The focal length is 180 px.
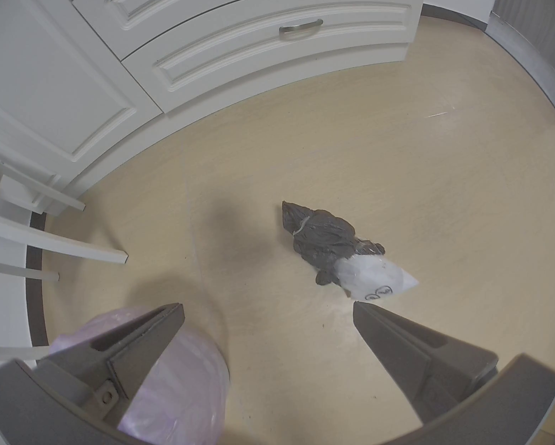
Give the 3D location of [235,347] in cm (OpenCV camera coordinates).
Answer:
(-7.6, 23.8, 30.8)

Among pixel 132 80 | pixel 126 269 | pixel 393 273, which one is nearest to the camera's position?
pixel 393 273

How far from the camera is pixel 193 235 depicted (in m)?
0.380

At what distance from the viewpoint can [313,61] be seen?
0.400 metres

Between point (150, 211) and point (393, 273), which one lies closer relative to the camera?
point (393, 273)

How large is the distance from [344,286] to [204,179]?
37.5 cm

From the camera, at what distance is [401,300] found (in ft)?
0.942

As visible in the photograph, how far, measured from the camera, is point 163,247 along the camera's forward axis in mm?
384

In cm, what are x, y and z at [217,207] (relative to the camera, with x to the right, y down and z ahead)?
(-13.0, -3.3, 39.0)

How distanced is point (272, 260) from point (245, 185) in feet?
0.564

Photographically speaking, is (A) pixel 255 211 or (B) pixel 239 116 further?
(B) pixel 239 116

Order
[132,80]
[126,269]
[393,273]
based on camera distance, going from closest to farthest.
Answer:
1. [393,273]
2. [132,80]
3. [126,269]

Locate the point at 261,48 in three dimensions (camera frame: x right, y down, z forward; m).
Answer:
(-0.031, -0.405, 0.326)

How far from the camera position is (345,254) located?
0.754ft

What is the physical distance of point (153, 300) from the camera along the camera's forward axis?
352 mm

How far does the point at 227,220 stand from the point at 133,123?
0.391 meters

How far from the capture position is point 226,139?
43.8cm

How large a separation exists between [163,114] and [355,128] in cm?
50.7

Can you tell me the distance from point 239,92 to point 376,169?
409 millimetres

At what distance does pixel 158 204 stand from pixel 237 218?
0.235 metres

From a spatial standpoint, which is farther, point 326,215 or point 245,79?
point 245,79

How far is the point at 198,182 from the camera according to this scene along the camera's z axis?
41.5 cm

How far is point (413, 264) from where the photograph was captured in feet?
0.982
